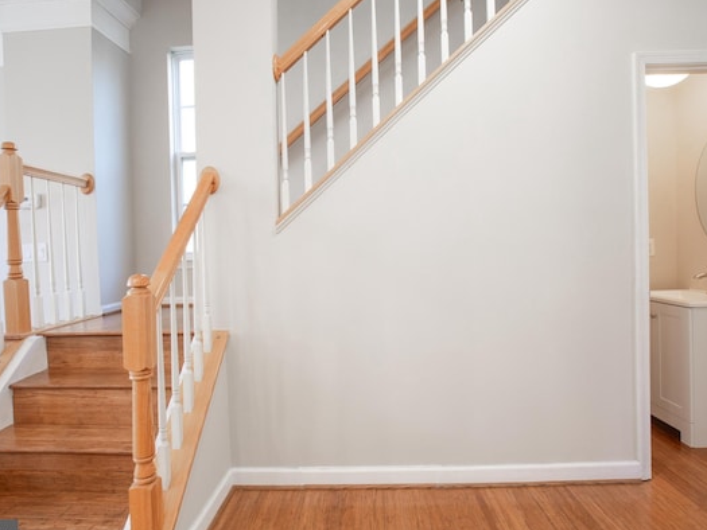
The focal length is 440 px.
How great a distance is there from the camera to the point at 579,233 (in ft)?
7.21

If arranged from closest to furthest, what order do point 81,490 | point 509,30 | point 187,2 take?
point 81,490
point 509,30
point 187,2

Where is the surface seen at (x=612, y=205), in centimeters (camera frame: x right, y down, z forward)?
(130, -30, 220)

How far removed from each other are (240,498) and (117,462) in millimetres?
597

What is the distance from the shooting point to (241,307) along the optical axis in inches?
86.8

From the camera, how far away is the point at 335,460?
2210mm

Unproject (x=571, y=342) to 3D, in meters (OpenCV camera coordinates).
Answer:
(1.10, 0.39, 2.20)

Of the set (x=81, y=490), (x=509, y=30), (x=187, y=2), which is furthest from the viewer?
(x=187, y=2)

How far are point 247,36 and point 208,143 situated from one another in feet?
1.85

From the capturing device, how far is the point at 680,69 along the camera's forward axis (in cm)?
223

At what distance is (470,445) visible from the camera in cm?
220

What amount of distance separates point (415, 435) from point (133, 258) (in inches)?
105

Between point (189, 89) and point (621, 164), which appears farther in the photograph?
point (189, 89)

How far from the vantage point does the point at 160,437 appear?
63.0 inches

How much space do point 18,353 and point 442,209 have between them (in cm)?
228

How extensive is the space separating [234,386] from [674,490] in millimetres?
2188

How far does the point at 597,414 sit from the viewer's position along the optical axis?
2202 mm

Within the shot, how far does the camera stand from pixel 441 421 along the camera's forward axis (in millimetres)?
2199

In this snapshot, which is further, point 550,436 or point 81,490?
point 550,436

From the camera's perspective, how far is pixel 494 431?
2201 millimetres

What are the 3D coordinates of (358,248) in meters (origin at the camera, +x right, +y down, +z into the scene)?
(0.03, -0.08, 2.20)

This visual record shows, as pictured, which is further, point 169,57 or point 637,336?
point 169,57

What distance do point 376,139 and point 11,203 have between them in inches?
78.0
